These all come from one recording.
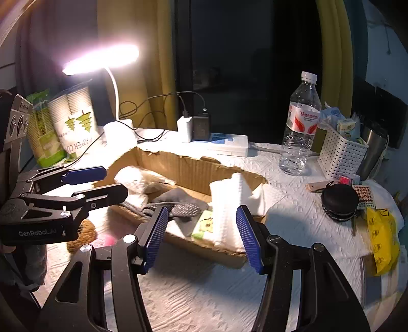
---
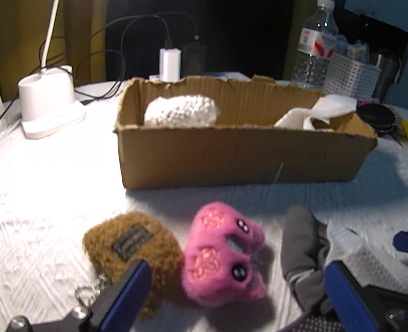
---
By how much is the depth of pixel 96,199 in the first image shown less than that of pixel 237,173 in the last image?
117 millimetres.

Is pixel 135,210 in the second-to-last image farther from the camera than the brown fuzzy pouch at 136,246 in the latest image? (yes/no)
Yes.

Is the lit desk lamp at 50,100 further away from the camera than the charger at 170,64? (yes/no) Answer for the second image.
No.

